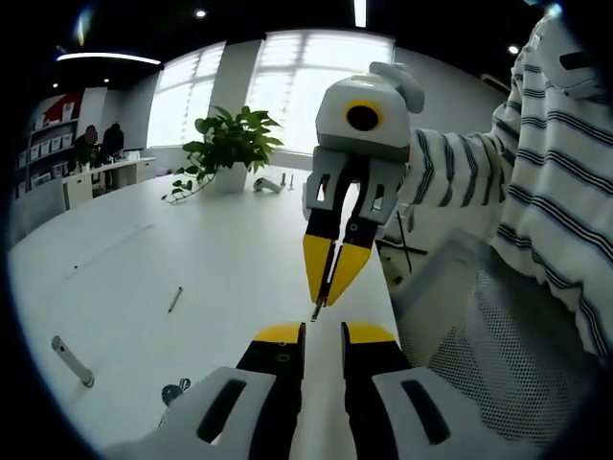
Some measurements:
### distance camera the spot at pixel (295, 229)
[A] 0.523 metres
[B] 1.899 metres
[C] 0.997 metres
[A] 0.523 metres

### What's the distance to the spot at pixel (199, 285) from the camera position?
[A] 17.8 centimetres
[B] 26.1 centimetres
[B] 26.1 centimetres

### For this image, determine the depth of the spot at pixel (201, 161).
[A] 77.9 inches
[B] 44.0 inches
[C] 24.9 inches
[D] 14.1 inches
[C] 24.9 inches

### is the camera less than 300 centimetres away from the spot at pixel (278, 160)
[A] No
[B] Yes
[B] Yes

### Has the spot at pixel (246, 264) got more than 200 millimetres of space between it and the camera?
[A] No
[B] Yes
[B] Yes

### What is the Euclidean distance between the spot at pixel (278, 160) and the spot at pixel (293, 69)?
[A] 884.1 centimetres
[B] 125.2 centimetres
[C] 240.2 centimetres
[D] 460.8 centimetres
[B] 125.2 centimetres

